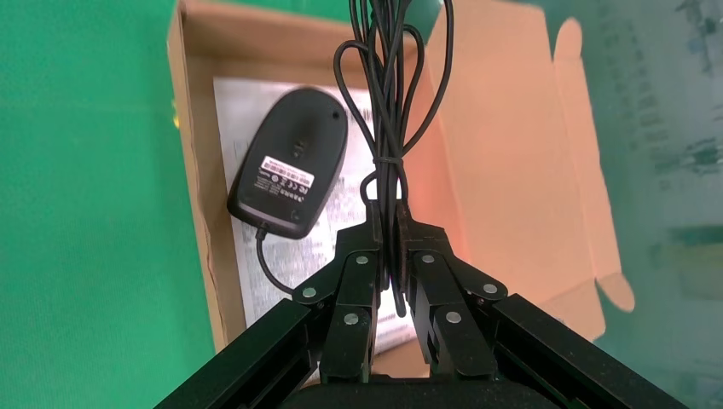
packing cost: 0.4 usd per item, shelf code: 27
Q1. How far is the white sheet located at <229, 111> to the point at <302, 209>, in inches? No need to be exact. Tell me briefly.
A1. About 3 inches apart.

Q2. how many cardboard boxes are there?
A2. there's one cardboard box.

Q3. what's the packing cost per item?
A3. the packing cost is 0.4 usd per item.

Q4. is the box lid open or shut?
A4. the lid is open.

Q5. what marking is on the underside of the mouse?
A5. there's a white label with a barcode and small print on it.

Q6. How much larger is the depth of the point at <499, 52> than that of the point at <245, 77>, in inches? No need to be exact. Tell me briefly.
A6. 2 inches, approximately.

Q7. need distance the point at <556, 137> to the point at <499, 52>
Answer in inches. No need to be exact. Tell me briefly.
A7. Around 4 inches, point to point.

